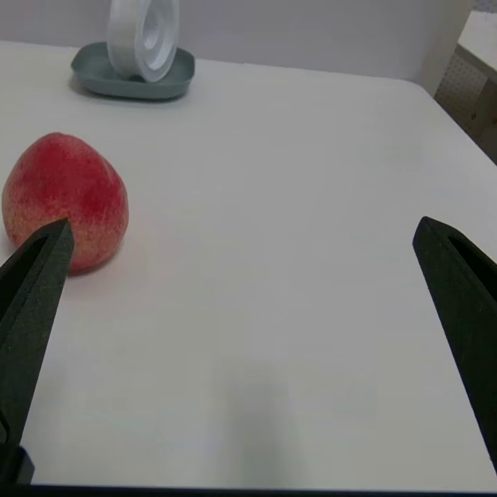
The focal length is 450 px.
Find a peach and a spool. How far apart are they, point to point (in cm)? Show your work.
Peach: at (63, 181), depth: about 23.2 cm
Spool: at (152, 23), depth: about 45.9 cm
Offset across the image: about 20.0 cm
Depth offset = 45.9 - 23.2 = 22.7 cm
Straight-line distance = sqrt(offset across the image^2 + depth offset^2) = sqrt(20.0^2 + 22.7^2) = 30.3 cm
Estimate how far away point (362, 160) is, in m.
0.421
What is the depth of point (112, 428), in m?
0.203
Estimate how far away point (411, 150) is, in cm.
44.9
